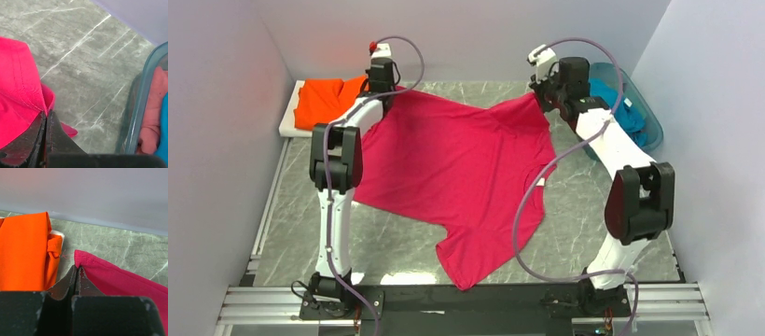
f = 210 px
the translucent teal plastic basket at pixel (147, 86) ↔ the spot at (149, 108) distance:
36 mm
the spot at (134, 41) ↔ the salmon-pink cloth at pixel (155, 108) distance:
147 mm
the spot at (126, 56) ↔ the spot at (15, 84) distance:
260 mm
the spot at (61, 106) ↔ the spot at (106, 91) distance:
85 mm
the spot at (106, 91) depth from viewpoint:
379 mm
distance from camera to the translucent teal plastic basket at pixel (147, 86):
308 mm
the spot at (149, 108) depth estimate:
322 mm
